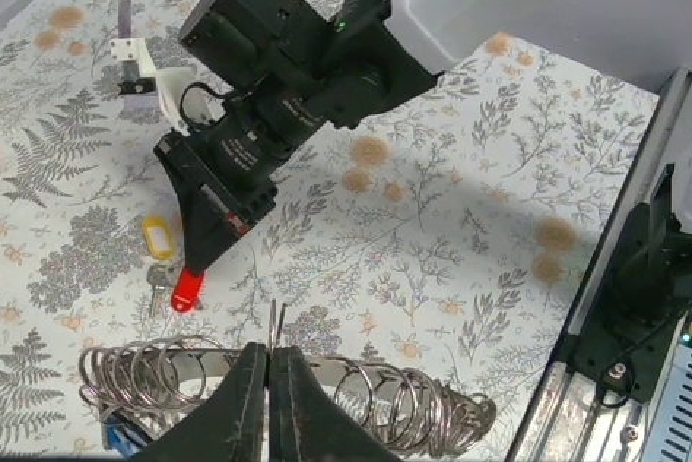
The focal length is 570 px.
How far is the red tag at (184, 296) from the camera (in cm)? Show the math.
Physical size ≈ 3.7 cm
Opposite edges: (179, 312), (192, 273)
Size in the image = √((192 - 179)² + (312 - 273)²) = 41 px
Distance = focal length · physical size / size in the image = 570 · 3.7 / 41 = 51.4 cm
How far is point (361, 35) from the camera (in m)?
0.330
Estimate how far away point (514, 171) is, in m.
0.586
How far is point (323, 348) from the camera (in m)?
0.502
